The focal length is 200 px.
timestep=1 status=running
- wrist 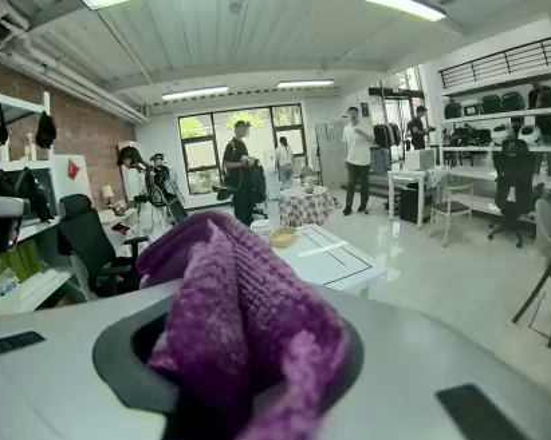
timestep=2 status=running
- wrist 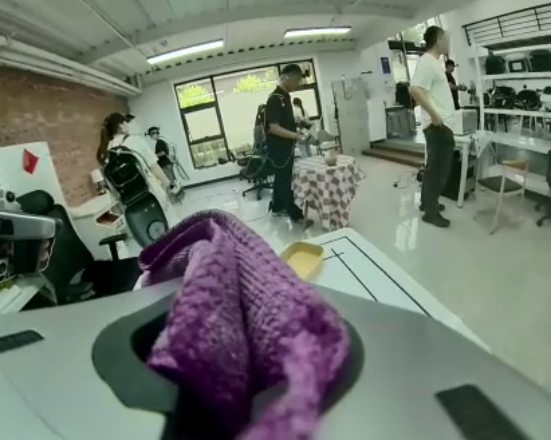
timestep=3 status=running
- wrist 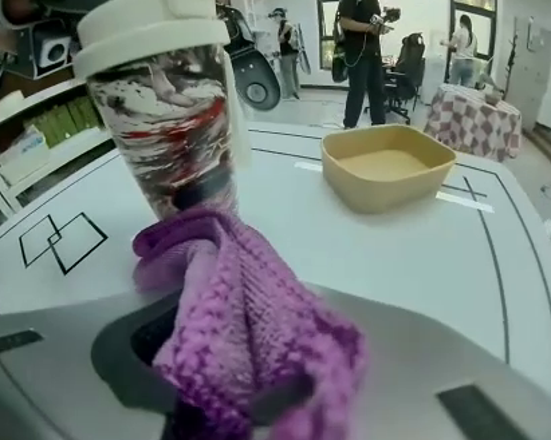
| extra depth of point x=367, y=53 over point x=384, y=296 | 127 centimeters. |
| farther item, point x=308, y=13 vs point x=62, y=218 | Point x=308, y=13. |
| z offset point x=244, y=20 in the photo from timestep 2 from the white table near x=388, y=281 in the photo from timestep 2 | 147 centimeters. |
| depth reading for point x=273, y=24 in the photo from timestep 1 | 197 centimeters. |
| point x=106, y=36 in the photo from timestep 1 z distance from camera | 121 centimeters. |
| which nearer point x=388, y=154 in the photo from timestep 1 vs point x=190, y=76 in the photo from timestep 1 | Point x=190, y=76 in the photo from timestep 1. |
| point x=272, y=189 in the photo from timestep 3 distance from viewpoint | 27 centimeters. |
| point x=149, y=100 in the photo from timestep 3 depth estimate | 7 centimeters. |
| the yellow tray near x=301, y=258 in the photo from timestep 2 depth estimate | 70 centimeters. |
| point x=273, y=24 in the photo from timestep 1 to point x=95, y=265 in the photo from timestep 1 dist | 347 centimeters. |
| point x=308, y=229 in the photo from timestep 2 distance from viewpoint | 246 centimeters. |
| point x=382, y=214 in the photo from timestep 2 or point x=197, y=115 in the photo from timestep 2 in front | Point x=382, y=214 in the photo from timestep 2. |
